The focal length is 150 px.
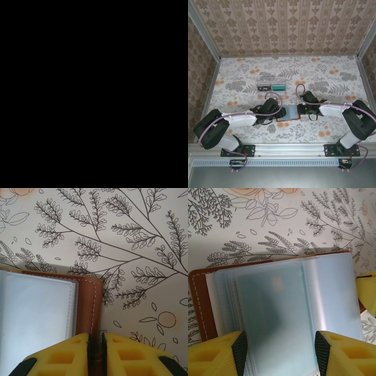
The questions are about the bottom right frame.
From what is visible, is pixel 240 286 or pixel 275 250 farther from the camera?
pixel 275 250

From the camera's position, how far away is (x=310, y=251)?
0.14 meters

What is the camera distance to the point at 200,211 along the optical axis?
95 mm

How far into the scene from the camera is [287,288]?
112 millimetres

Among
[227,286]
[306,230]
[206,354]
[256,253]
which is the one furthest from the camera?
[306,230]

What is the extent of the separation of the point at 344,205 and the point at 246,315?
0.16m

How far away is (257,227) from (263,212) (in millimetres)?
14

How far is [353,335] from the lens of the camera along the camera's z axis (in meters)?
0.15

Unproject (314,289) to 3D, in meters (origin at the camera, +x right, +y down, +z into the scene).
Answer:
(0.027, 0.006, 0.126)

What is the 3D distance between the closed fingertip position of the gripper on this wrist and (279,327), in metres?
0.01

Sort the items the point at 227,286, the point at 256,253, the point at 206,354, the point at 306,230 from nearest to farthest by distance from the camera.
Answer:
the point at 206,354, the point at 227,286, the point at 256,253, the point at 306,230

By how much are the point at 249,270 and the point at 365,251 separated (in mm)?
162

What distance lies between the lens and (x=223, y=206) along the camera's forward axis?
0.338ft

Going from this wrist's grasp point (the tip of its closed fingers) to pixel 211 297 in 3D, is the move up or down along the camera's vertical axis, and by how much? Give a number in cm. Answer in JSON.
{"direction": "up", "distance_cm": 2.5}

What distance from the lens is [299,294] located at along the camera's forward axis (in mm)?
118

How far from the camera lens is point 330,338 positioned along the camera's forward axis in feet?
0.26

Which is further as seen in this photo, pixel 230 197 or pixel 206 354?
pixel 230 197

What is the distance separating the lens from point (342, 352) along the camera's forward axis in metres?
0.07

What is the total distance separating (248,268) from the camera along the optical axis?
0.10 metres

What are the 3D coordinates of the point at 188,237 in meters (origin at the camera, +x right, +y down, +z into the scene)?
(-0.057, -0.028, 0.091)

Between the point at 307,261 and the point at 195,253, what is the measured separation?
0.08 m

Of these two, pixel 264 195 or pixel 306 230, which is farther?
pixel 306 230

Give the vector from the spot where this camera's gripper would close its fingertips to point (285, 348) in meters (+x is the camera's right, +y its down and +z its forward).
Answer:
(0.003, 0.014, 0.017)

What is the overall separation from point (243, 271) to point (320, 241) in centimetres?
9.0

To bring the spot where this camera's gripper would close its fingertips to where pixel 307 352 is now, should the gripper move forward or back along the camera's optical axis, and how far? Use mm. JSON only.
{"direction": "forward", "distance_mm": 28}

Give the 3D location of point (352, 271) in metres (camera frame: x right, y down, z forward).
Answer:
(0.070, -0.010, 0.153)

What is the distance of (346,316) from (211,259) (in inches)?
5.01
